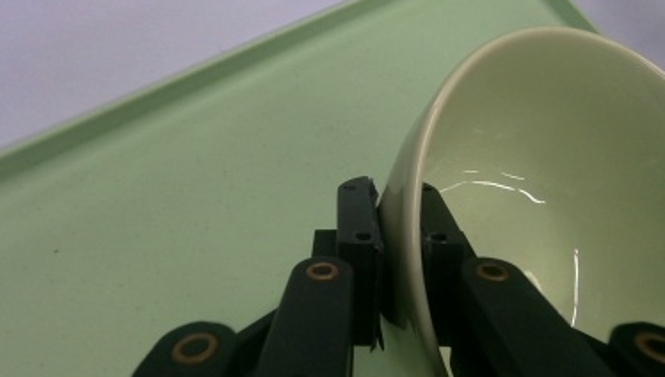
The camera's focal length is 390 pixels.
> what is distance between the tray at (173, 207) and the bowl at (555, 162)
148 millimeters
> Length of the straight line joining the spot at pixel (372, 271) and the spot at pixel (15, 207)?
131 millimeters
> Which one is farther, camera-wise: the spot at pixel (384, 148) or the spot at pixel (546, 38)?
the spot at pixel (384, 148)
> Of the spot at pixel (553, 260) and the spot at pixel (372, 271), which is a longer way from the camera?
the spot at pixel (553, 260)
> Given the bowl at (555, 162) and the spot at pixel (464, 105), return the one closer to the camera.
the spot at pixel (464, 105)
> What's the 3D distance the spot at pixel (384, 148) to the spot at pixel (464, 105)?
74 millimeters
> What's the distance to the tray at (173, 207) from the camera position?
150 millimeters
